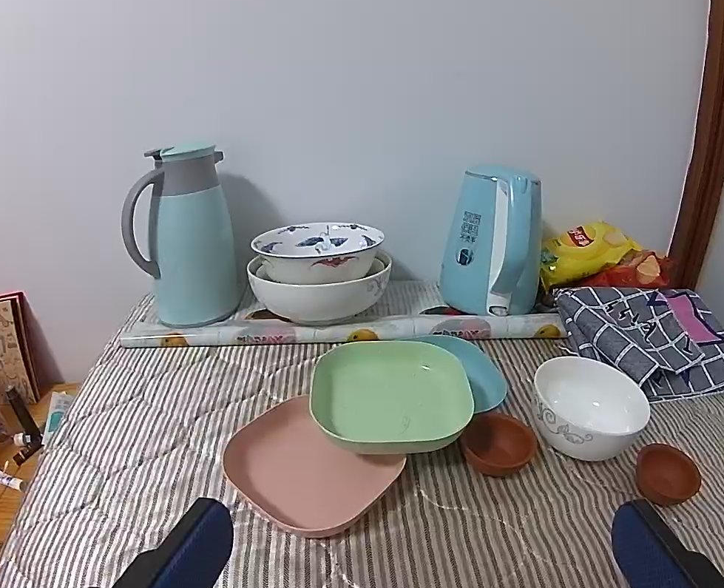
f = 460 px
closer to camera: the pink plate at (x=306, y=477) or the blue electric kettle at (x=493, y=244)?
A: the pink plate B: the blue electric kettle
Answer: A
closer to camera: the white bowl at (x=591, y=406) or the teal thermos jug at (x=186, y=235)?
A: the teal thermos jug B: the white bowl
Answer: B
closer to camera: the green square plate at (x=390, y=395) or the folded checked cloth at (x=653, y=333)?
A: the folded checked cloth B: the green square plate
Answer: B
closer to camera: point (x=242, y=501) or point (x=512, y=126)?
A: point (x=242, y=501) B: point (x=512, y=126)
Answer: A
